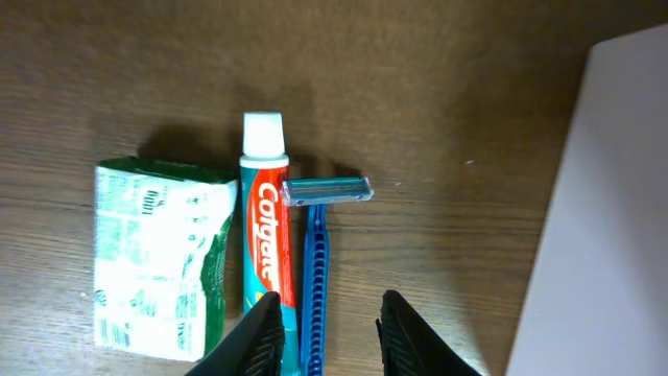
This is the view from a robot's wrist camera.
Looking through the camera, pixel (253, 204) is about 5.8 inches away.
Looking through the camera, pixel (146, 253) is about 5.7 inches away.
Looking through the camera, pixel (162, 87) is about 6.3 inches away.
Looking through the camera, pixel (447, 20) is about 6.1 inches away.
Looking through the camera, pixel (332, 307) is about 7.2 inches away.
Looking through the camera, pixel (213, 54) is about 6.2 inches away.
